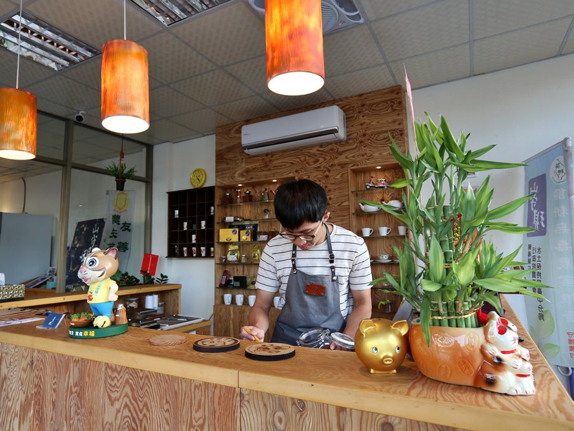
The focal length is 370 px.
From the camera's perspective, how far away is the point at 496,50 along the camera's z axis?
3.25 meters

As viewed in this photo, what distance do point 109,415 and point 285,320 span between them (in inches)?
37.1

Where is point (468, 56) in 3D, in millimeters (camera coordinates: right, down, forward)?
(1616, -1417, 3320)

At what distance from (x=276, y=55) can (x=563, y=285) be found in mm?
2695

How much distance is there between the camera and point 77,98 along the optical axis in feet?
13.0

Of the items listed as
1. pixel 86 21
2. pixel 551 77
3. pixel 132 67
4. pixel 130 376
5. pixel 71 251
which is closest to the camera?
pixel 130 376

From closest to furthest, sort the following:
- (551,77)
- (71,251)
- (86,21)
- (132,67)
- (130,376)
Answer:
(130,376)
(132,67)
(86,21)
(551,77)
(71,251)

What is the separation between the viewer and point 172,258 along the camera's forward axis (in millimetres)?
5334

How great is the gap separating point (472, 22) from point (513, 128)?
45.3 inches

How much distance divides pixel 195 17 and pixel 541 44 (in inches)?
113

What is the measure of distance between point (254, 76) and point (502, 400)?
11.2 feet

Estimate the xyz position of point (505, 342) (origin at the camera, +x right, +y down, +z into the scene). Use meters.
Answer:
(0.44, 0.26, 0.76)

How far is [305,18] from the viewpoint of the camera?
49.5 inches

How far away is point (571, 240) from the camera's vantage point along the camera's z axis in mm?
2641

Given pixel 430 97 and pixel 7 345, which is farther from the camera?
pixel 430 97

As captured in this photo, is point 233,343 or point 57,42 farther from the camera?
point 57,42

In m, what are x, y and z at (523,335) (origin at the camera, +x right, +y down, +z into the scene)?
(0.81, 0.41, 1.28)

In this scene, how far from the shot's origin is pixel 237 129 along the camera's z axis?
4722 mm

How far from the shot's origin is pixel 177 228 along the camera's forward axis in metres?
5.29

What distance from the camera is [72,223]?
4.63 metres

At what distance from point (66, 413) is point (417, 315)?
133 cm

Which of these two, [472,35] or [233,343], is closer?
[233,343]

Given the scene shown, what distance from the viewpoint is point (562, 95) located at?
3.33 meters
